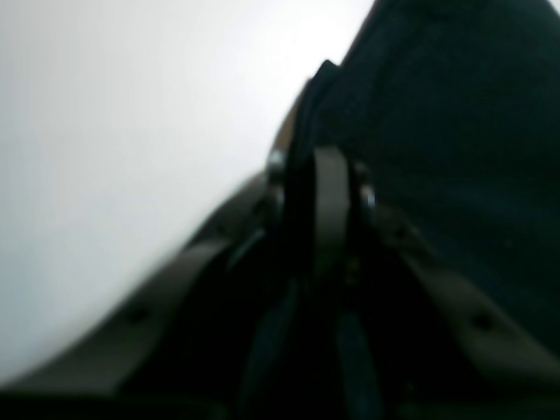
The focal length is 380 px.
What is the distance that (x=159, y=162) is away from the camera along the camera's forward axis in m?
0.120

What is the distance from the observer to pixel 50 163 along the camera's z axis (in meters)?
0.114

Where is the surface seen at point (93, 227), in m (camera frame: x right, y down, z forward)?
(-0.055, 0.005, 0.117)

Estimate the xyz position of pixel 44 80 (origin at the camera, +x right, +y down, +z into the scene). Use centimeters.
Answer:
(-6.7, -3.7, 11.2)

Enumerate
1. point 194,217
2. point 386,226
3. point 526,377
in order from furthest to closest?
point 194,217 > point 386,226 > point 526,377

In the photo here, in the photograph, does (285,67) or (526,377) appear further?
(285,67)

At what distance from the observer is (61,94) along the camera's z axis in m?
0.114

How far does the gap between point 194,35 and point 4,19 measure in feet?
0.168

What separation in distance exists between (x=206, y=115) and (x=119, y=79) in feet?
0.089

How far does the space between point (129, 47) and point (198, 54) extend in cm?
2.0

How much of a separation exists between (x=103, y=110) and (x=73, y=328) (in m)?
0.064

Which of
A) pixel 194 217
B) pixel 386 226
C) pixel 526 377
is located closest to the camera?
pixel 526 377

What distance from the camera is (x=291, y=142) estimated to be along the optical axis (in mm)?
128

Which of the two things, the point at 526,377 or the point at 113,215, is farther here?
the point at 113,215

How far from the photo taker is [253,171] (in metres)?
0.127

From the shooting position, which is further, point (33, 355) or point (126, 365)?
point (33, 355)

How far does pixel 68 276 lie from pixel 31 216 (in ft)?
0.066

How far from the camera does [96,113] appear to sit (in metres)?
0.116

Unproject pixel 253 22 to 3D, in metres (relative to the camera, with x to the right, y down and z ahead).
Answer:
(-0.008, -0.062, 0.124)

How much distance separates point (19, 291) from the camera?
113 mm

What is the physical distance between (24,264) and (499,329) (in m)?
0.121

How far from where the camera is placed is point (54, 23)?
112 millimetres

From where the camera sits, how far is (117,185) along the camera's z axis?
11.8 centimetres
